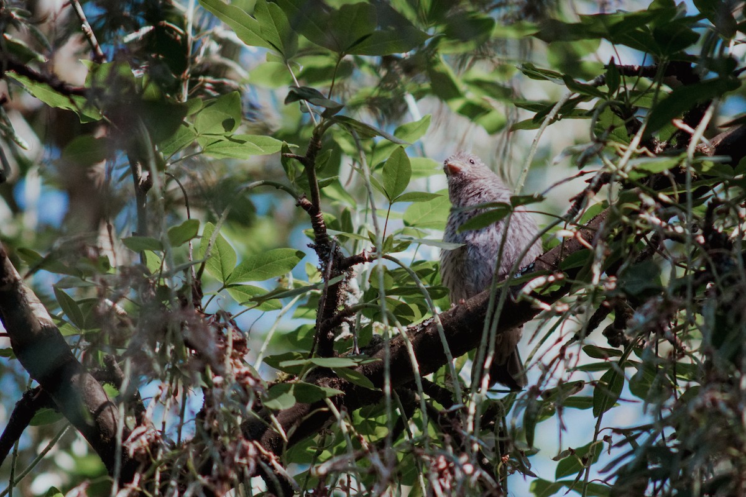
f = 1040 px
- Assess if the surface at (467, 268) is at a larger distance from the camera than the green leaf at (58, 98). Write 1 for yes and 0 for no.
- 1
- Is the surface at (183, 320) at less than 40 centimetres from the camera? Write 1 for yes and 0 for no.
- 0
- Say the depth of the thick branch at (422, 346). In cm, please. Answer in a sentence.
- Measured from the camera, the thick branch at (422, 346) is 62.4 centimetres away.
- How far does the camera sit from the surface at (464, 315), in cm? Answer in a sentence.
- The estimated depth of the surface at (464, 315) from the camera is 61.3 centimetres.
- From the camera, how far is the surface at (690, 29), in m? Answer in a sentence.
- From the lens, the surface at (690, 29) is about 0.544 metres away.
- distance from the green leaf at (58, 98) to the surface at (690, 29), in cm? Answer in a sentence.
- From the green leaf at (58, 98) to the surface at (690, 29) it is 35.6 centimetres.
